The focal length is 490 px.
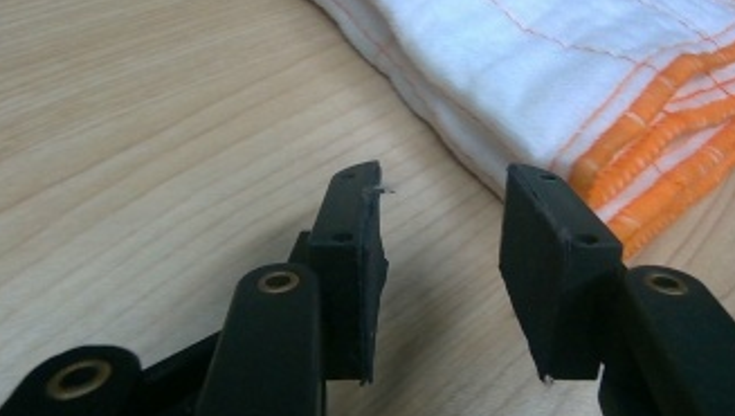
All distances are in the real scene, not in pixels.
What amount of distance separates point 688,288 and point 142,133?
0.133 meters

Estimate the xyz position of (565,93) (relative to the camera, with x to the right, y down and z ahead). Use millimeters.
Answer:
(53, -31, 127)

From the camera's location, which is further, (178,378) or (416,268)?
(416,268)

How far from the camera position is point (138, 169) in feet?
0.436

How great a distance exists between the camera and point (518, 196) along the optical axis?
8.9 centimetres

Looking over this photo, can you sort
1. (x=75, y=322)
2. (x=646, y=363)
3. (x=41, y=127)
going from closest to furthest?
(x=646, y=363), (x=75, y=322), (x=41, y=127)

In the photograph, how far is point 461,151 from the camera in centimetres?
13.9

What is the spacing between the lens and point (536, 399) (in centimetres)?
11.3

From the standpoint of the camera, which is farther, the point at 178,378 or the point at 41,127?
the point at 41,127

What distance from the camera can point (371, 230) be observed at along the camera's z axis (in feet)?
0.276

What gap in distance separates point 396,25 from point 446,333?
8.6 centimetres

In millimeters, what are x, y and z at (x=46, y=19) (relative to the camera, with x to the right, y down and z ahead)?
(-100, -59, 155)

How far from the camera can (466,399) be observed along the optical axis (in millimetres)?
112

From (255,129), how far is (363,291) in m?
0.083

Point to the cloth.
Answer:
[549, 43]

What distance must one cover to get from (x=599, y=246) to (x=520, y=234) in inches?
0.75

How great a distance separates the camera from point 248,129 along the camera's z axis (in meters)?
0.143

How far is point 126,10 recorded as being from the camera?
0.527 ft
